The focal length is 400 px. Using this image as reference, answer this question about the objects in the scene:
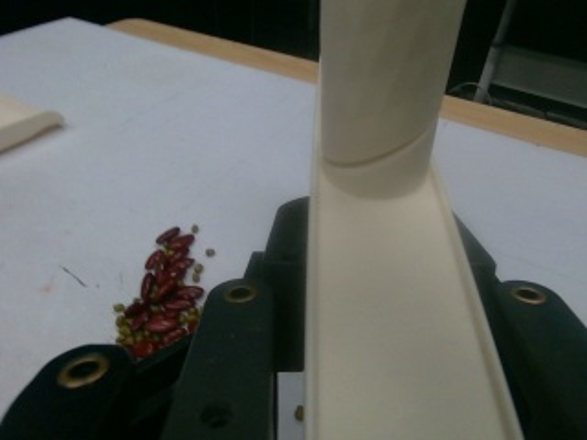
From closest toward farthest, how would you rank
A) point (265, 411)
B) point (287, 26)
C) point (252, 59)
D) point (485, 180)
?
1. point (265, 411)
2. point (485, 180)
3. point (252, 59)
4. point (287, 26)

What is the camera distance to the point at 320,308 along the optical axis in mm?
73

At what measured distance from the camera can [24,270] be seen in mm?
229

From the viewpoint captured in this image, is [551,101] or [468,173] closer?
[468,173]

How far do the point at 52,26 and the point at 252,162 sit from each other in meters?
0.400

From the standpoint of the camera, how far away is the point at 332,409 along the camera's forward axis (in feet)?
0.199

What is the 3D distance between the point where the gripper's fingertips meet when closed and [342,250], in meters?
0.031

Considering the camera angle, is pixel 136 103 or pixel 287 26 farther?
pixel 287 26

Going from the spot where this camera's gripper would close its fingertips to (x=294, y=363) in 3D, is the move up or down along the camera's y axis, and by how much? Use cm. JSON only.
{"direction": "down", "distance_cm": 2.0}

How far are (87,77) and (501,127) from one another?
41.6 cm

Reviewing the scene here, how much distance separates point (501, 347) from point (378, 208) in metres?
0.037

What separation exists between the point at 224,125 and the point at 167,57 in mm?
170

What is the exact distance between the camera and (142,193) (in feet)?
0.912

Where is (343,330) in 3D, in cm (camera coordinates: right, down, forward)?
(0.9, 2.0, 7.0)

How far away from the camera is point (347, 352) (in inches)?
2.63

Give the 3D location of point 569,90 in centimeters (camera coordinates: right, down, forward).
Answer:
(99.6, -46.8, 134.5)

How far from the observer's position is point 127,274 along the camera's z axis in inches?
8.88

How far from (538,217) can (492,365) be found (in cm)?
23.9

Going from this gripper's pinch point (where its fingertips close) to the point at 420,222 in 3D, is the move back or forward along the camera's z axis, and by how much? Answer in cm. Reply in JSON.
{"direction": "back", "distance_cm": 2.7}

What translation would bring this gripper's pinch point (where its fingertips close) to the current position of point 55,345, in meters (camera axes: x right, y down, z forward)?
(-0.128, 0.052, 0.083)

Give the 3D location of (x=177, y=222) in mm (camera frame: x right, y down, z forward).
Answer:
(-72, 2, 256)

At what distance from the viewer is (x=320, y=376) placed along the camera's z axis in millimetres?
65

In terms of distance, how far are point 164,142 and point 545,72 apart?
1.517 meters

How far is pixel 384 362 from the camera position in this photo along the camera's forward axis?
6.5 centimetres

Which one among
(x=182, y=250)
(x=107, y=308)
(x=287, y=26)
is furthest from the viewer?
(x=287, y=26)

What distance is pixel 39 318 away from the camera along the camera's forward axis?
0.675ft

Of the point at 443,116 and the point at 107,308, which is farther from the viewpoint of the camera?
the point at 443,116
